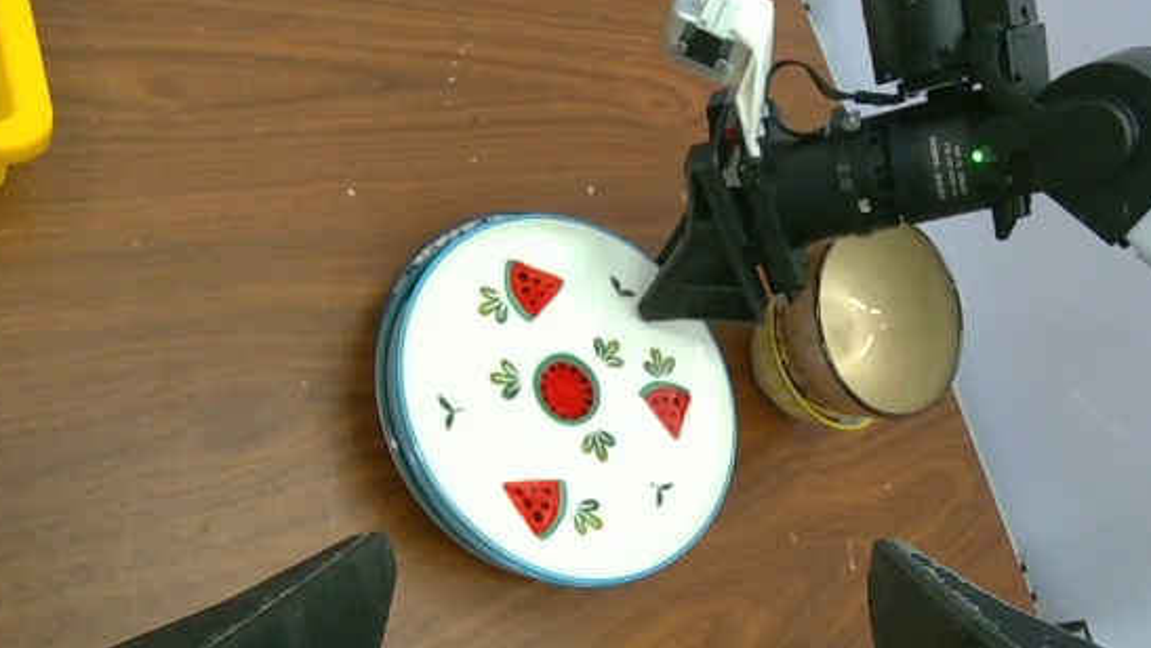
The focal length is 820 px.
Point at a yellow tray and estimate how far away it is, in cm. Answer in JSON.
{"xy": [19, 110], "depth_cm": 30.5}
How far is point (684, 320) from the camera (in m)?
0.501
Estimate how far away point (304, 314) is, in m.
0.413
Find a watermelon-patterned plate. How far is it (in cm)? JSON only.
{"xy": [562, 430], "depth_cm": 44.1}
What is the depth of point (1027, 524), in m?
0.820
